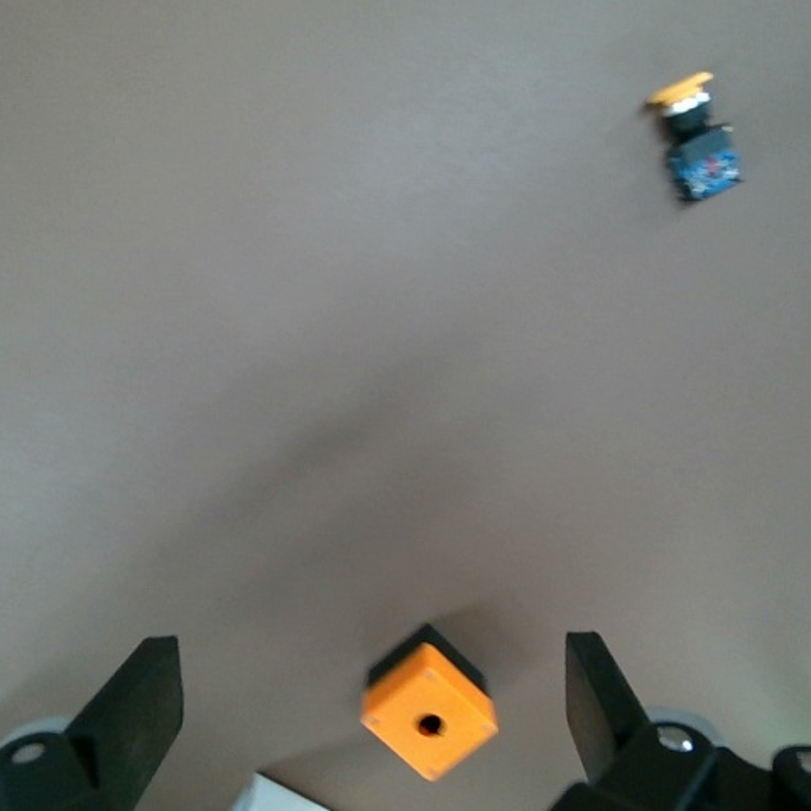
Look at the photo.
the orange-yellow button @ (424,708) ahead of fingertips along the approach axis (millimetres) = 311
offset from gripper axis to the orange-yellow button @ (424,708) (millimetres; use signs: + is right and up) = (21, -207)
